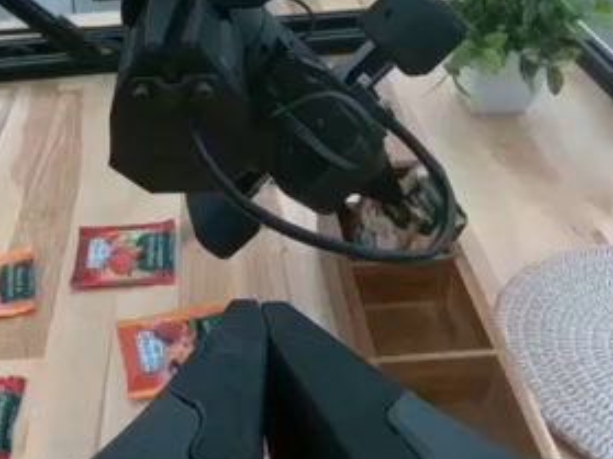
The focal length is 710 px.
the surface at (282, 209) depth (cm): 55.9
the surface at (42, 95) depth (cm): 71.3
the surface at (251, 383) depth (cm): 7.8
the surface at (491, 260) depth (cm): 52.5
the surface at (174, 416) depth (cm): 6.9
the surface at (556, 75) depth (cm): 61.8
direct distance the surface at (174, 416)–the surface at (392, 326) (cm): 40.3
